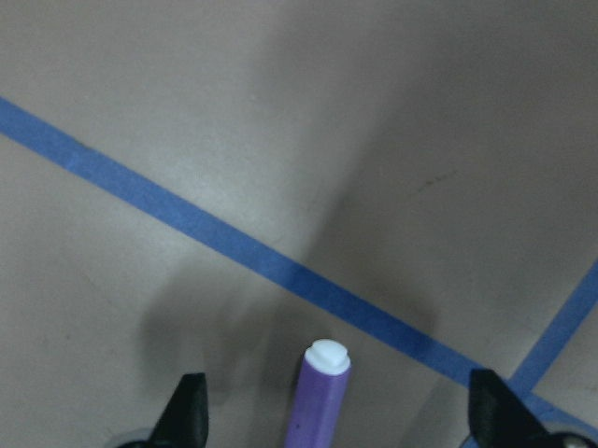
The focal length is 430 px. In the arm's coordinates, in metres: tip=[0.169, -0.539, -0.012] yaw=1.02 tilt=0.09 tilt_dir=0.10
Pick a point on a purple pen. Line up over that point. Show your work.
Purple pen: at (327, 363)
Going straight down, the gripper lands at: (335, 380)
Gap right in the image ≈ -0.004 m
Gap up in the image ≈ 0.016 m
Image right, in the arm's axes = (cos(yaw), sin(yaw)) = (cos(1.02), sin(1.02)) = (0.523, 0.852)
Image up, in the arm's axes = (-sin(yaw), cos(yaw)) = (-0.852, 0.523)
Move = gap right · image right + gap up · image up = -0.004 · (0.523, 0.852) + 0.016 · (-0.852, 0.523) = (-0.016, 0.005) m
New position = tip + move = (0.169, -0.539) + (-0.016, 0.005) = (0.153, -0.534) m
Distance to move = √((-0.016)² + 0.005²) = 0.017 m
Lined up to begin with (within 0.02 m)? 0.017 < 0.02, so yes
